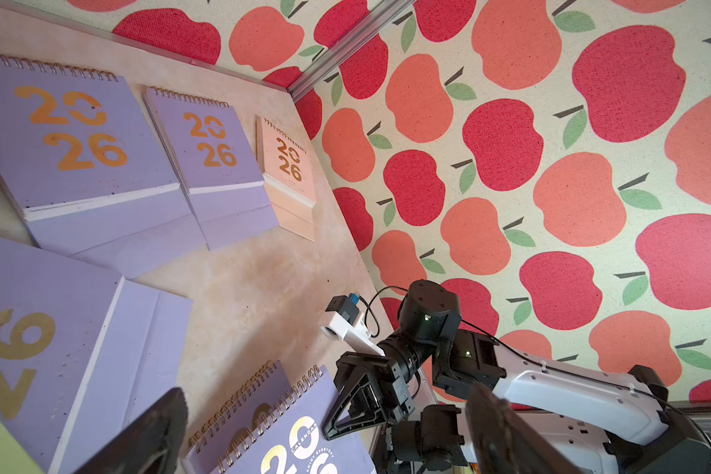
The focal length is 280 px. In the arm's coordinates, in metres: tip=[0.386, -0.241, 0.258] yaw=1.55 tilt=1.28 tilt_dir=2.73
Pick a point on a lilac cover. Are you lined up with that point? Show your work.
Lilac cover: pixel (32, 170)
Spot straight below the gripper: (85, 429)
Error right in the picture ≈ -0.115 m
Error up in the picture ≈ 0.169 m
Picture right, in the arm's axes = (cos(yaw), sin(yaw)) = (cos(1.55), sin(1.55)) = (0.021, 1.000)
Picture up, in the arm's axes = (-sin(yaw), cos(yaw)) = (-1.000, 0.021)
Move = error right × picture right + error up × picture up = -0.115 × (0.021, 1.000) + 0.169 × (-1.000, 0.021) = (-0.171, -0.111) m
Goal = tip + move = (0.386, -0.241) + (-0.171, -0.111) = (0.215, -0.352) m
Distance to move = √((-0.171)² + (-0.111)²) = 0.204 m
Lined up (within 0.02 m)? 0.204 ≥ 0.02, so no
